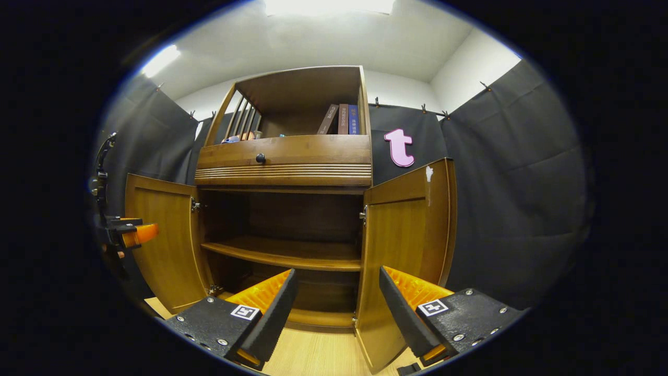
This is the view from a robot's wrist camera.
(1) How far is pixel (332, 313) located from the dark knob at (260, 157)?
Solution: approximately 68.3cm
(2) Could you estimate how far the dark knob at (260, 157) is from the camera?
Solution: approximately 38.7cm
(3) Find the depth of pixel (392, 253).
Solution: approximately 22.0cm
(4) Depth estimate for the wooden shoe cabinet at (284, 159), please.
Solution: approximately 40.4cm
(5) Looking at this photo, is pixel (362, 182) farther from the camera than pixel (437, 217)? Reply YES or NO.
Solution: YES
